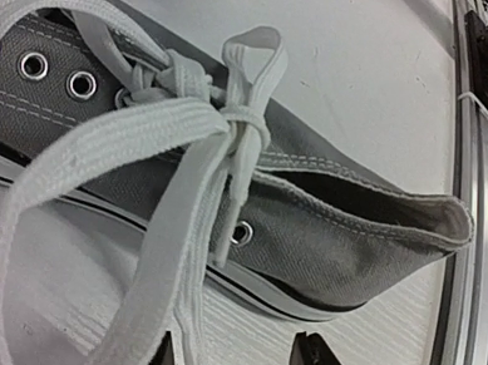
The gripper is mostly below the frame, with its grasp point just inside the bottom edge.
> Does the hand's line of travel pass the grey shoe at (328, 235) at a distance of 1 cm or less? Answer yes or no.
No
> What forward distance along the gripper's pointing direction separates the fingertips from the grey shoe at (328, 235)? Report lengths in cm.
5 cm
